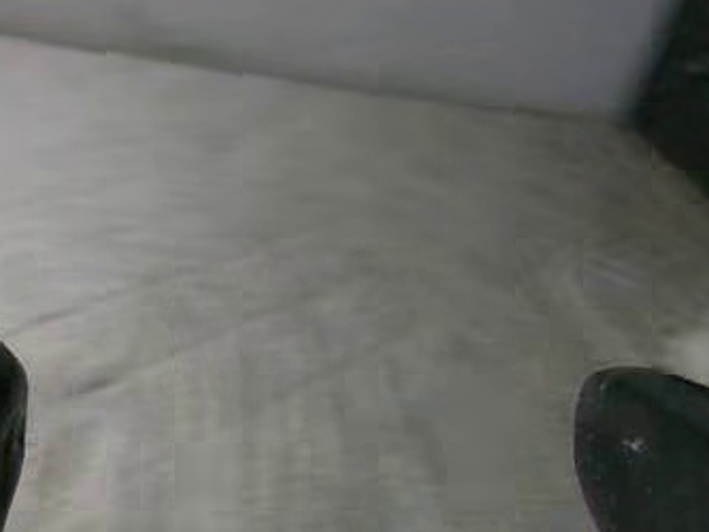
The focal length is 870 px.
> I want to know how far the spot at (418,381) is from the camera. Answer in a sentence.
The range from the camera to the spot at (418,381) is 745 mm.
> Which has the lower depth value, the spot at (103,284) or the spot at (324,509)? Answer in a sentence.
In this photo, of the spot at (103,284) and the spot at (324,509), the one closer to the camera is the spot at (324,509).
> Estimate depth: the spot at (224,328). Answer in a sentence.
Looking through the camera, the spot at (224,328) is about 744 mm away.
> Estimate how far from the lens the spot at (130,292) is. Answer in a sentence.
The spot at (130,292) sits 760 mm from the camera.
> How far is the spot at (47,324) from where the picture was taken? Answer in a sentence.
The range from the camera to the spot at (47,324) is 694 mm.
